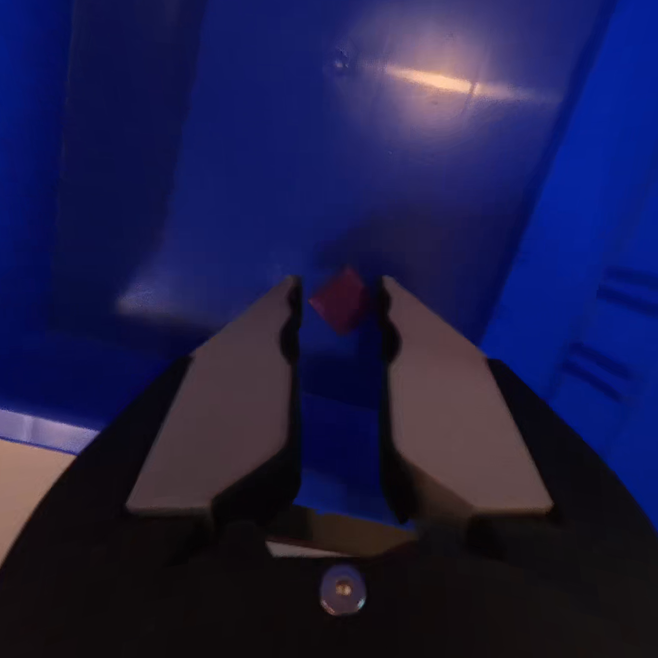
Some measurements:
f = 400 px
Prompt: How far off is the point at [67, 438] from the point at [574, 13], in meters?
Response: 0.226m

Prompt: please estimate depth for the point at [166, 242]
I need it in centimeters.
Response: 16.2cm

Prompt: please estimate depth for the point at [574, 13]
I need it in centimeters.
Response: 13.4cm

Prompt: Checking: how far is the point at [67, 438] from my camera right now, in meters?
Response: 0.133m

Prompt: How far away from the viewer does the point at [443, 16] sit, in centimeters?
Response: 13.6cm

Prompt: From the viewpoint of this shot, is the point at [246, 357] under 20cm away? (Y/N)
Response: Y

